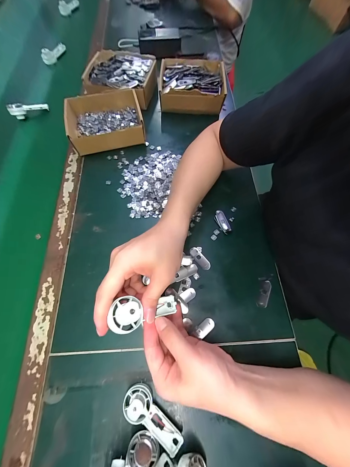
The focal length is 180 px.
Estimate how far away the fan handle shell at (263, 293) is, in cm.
31.7
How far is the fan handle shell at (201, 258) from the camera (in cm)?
33.7
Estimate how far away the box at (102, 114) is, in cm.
42.7
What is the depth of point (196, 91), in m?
0.456
